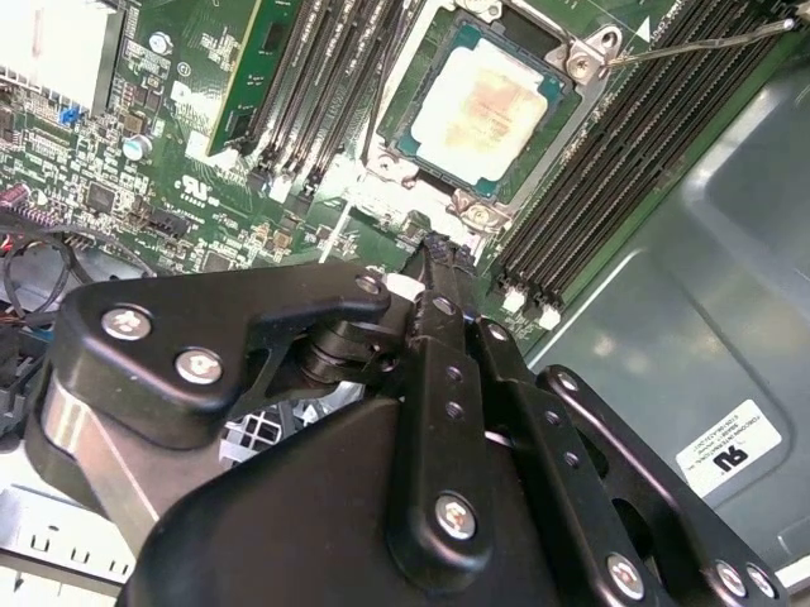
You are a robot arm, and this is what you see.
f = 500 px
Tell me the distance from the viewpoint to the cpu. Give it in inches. It's 7.6 in away.
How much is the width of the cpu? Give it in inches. About 1.7 in, judging by the image.
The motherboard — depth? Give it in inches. 8.4 in, roughly.
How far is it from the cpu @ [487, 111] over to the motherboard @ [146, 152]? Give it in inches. It's about 5.7 in.
